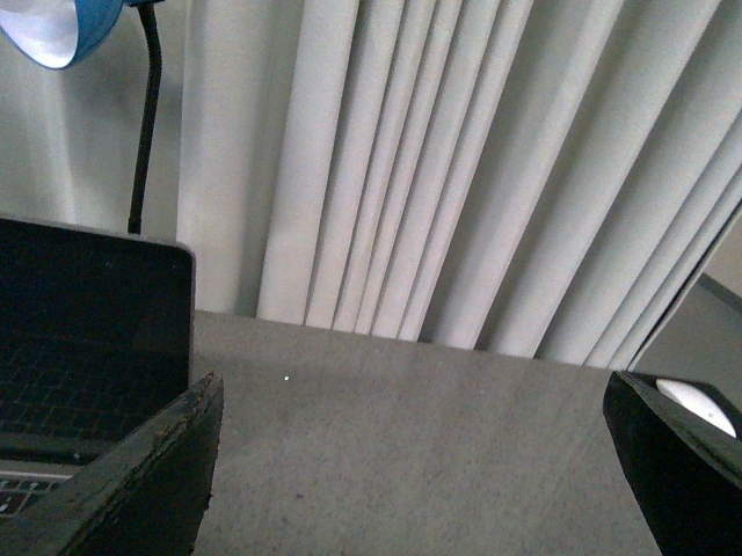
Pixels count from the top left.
Compared with the fingertips, the laptop sits off to the side by 21.4 cm to the left.
The laptop sits 32.4 cm from the camera.
